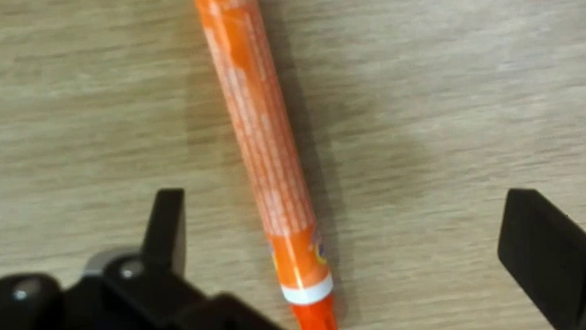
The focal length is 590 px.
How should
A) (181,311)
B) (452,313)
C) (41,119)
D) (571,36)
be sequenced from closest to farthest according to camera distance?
(181,311), (41,119), (571,36), (452,313)

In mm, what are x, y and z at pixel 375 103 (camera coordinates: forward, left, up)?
(181, -25, 19)

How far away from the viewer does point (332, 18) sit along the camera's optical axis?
16.9 centimetres

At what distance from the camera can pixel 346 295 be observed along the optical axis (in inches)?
8.05

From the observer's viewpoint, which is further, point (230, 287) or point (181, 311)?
point (230, 287)

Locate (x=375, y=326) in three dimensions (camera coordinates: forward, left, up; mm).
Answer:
(211, -28, -56)

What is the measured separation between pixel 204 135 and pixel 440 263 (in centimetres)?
9.3

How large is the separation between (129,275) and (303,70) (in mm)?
86

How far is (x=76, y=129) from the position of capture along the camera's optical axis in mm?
166

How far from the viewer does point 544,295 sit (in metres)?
0.147

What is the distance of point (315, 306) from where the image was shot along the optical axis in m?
0.184

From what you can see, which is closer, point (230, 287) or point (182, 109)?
point (182, 109)

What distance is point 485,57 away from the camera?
0.598ft

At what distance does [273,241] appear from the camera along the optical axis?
176mm

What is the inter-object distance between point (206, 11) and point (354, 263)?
9.9 centimetres

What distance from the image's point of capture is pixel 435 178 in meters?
0.194

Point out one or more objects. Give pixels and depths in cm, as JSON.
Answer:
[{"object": "orange marker", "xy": [258, 118], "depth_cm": 15.9}]

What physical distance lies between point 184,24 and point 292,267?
0.078 metres
